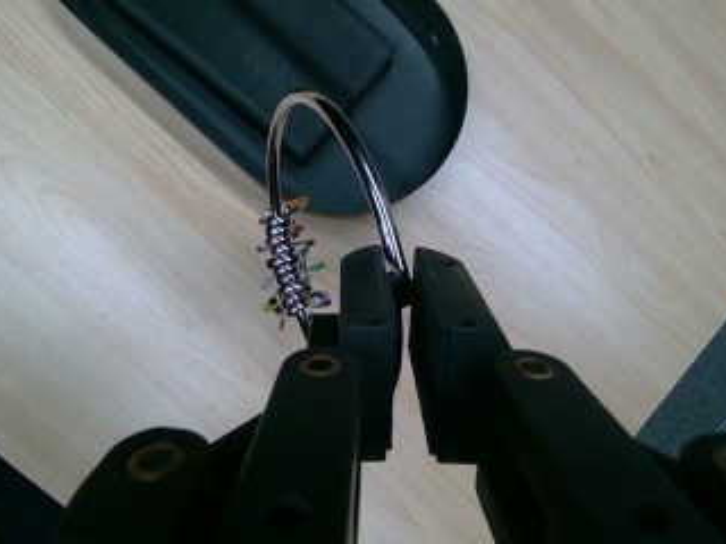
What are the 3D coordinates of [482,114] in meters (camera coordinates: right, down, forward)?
(0.079, -0.105, 0.328)

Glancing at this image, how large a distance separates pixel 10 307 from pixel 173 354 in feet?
0.333

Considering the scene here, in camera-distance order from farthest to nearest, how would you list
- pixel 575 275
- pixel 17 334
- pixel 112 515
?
pixel 575 275
pixel 17 334
pixel 112 515

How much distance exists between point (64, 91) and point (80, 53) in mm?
26

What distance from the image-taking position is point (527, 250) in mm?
332

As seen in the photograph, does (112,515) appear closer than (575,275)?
Yes

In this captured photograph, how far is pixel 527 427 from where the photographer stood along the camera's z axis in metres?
0.061

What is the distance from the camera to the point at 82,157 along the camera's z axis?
30.0 centimetres

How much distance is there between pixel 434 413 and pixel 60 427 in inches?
11.86

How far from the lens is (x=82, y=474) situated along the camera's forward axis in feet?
0.985

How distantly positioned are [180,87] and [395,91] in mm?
135

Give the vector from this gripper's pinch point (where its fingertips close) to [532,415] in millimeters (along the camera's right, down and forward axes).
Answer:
(14, 12, -50)

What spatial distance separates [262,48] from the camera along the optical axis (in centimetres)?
30.9

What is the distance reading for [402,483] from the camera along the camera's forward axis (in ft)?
1.059

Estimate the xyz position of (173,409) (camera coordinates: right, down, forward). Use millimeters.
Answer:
(-118, 86, 306)

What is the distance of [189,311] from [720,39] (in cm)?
40.9

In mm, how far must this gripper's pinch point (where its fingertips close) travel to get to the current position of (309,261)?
206

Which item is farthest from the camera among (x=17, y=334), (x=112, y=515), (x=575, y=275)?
(x=575, y=275)

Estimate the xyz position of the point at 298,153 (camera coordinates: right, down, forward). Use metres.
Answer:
(-0.040, -0.074, 0.304)

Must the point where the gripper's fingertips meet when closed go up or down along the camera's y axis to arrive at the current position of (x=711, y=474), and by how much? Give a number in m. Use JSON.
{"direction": "down", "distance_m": 0.017}

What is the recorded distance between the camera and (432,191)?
1.064 feet

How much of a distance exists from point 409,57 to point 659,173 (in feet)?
0.625

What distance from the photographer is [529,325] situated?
1.090 feet

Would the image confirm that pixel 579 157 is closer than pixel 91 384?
No

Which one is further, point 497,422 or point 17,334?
point 17,334

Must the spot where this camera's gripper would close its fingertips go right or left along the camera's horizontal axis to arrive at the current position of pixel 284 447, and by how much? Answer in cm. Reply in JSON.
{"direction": "left", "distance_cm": 1.7}

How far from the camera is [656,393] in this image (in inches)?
13.53
